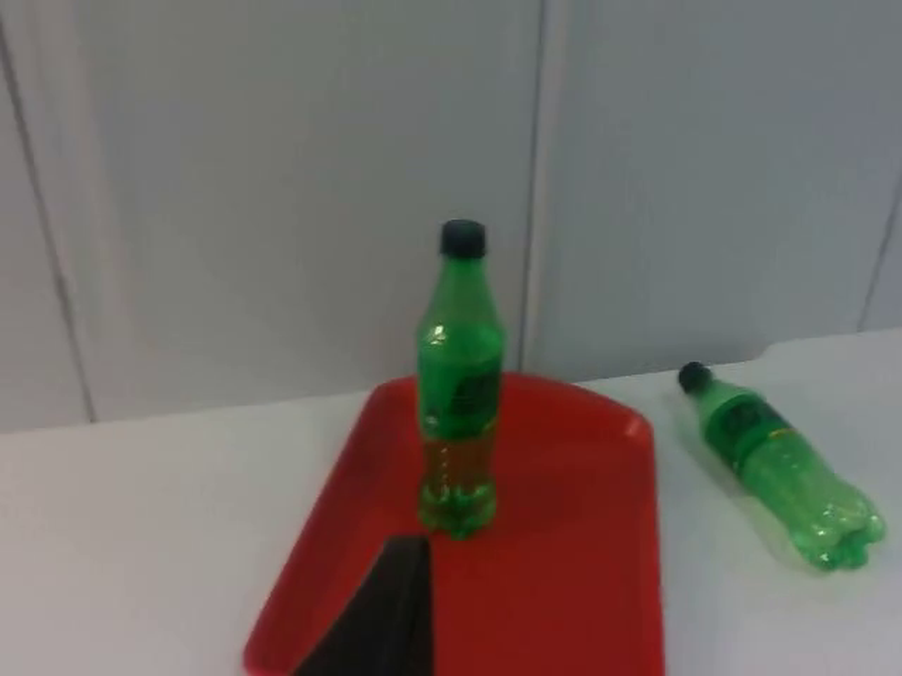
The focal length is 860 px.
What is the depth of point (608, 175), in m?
0.761
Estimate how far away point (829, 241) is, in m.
0.876
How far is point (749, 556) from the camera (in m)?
0.643
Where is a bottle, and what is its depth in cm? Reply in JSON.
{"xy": [832, 521], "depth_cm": 61.1}
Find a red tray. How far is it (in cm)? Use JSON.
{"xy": [550, 592], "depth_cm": 59.9}
